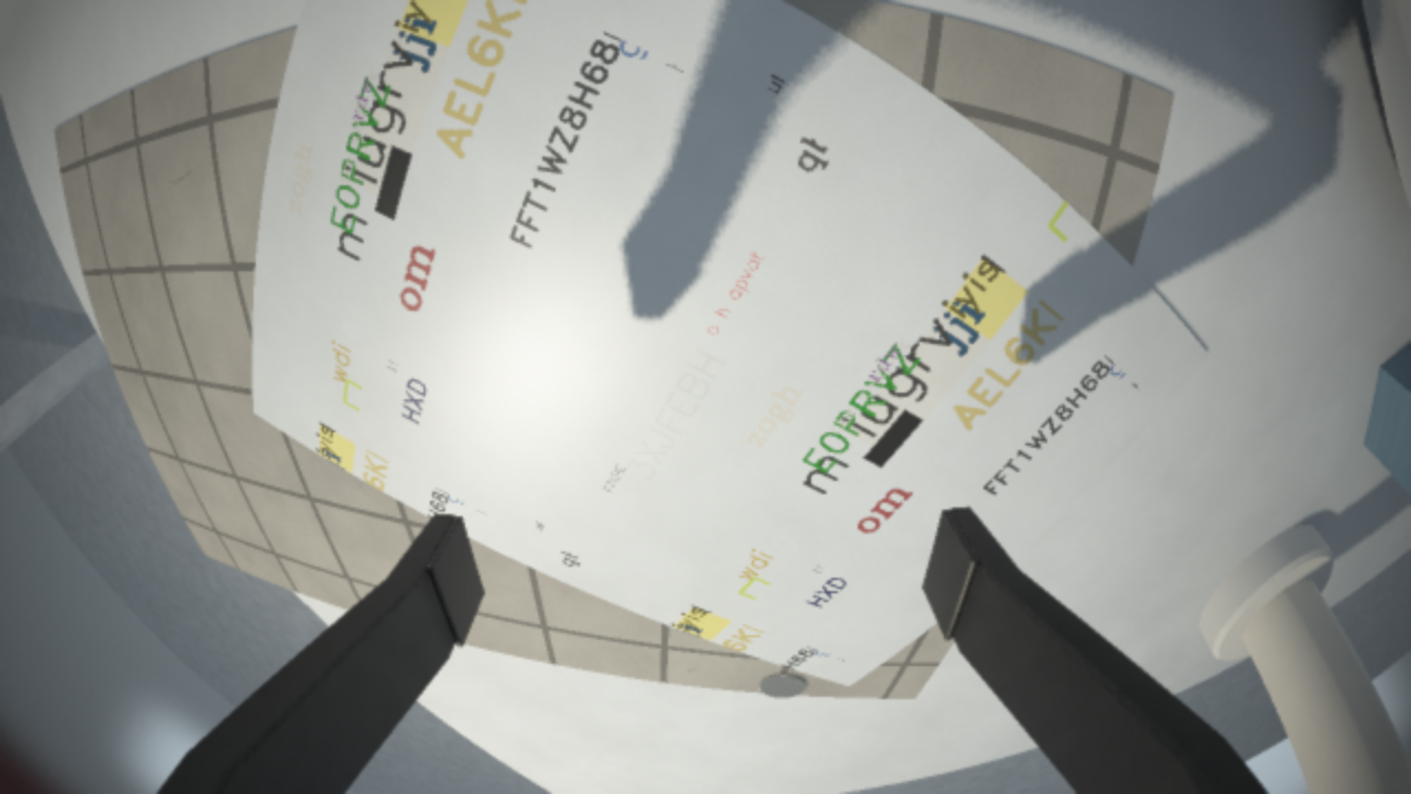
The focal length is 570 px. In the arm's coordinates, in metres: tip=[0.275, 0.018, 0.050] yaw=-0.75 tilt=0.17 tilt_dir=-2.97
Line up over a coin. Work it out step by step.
Coin: pixel (781, 684)
Where the gripper would land: (722, 408)
Offset right in the image: about 0.031 m
Offset up in the image: about -0.152 m
Image right, in the arm's axes = (cos(yaw), sin(yaw)) = (cos(-0.75), sin(-0.75)) = (0.732, -0.682)
Image up, in the arm's axes = (-sin(yaw), cos(yaw)) = (0.682, 0.732)
Move = offset right * image right + offset up * image up = 0.031 * (0.732, -0.682) + (-0.152) * (0.682, 0.732) = (-0.081, -0.132) m
Goal = tip + move = (0.275, 0.018) + (-0.081, -0.132) = (0.194, -0.114) m
Distance to move = sqrt((-0.081)^2 + (-0.132)^2) = 0.155 m
Already lined up (within 0.02 m)? 0.155 >= 0.02, so no
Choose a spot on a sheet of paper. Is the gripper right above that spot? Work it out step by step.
Sheet of paper: pixel (686, 309)
Where the gripper would land: (722, 408)
Offset right in the image: about -0.010 m
Offset up in the image: about 0.031 m
Image right, in the arm's axes = (cos(yaw), sin(yaw)) = (cos(-0.75), sin(-0.75)) = (0.732, -0.682)
Image up, in the arm's axes = (-sin(yaw), cos(yaw)) = (0.682, 0.732)
Move = offset right * image right + offset up * image up = -0.010 * (0.732, -0.682) + 0.031 * (0.682, 0.732) = (0.014, 0.030) m
Goal = tip + move = (0.275, 0.018) + (0.014, 0.030) = (0.289, 0.048) m
Distance to move = sqrt(0.014^2 + 0.030^2) = 0.033 m
Lined up (within 0.02 m)? 0.033 >= 0.02, so no
